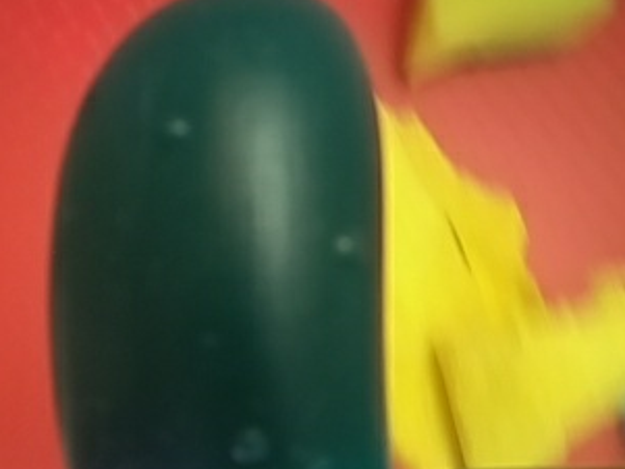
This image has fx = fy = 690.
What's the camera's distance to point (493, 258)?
20.3 cm
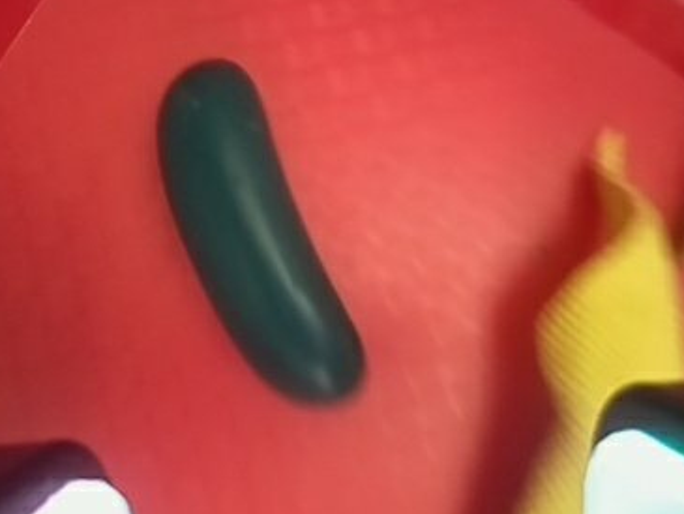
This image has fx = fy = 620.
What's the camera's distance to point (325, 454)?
13.2 cm
